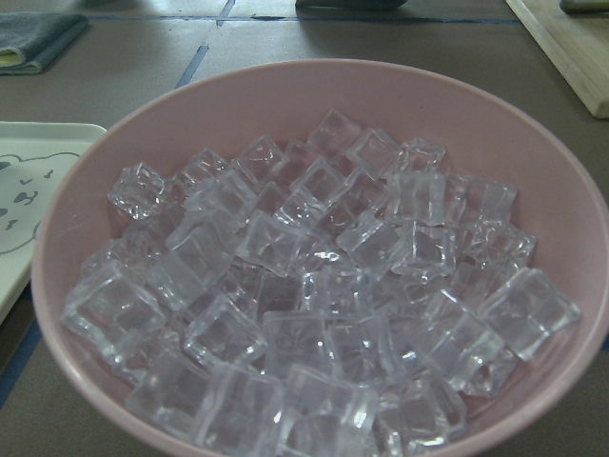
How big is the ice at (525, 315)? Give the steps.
Actual span: about 2.4 cm
Edges: (503, 337), (555, 287)
Span in pixels = sqrt((555 - 503)^2 + (337 - 287)^2) = 72 px
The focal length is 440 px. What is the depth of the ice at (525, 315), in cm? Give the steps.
Depth = focal length * actual span / span in pixels = 440 * 2.4 / 72 = 14.7 cm
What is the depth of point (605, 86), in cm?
35.8
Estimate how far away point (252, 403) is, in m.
0.129
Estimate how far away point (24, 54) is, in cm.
43.7
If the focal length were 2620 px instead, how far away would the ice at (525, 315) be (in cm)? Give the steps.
Depth = focal length * actual span / span in pixels = 2620 * 2.4 / 72 = 87.3 cm
